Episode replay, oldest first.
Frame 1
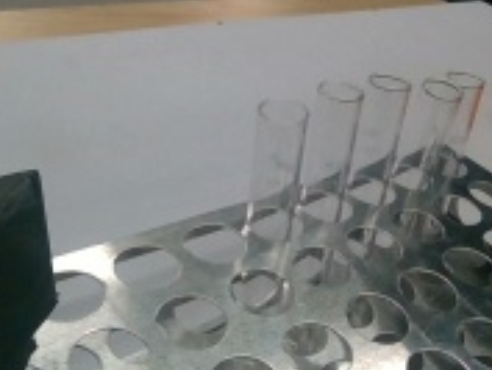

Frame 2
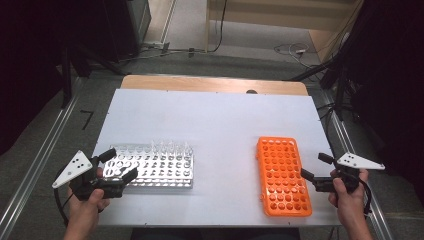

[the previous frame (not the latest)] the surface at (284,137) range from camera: 6.9in
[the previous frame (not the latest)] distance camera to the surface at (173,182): 13.2in
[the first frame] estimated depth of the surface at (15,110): 14.4in
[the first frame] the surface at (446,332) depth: 6.7in
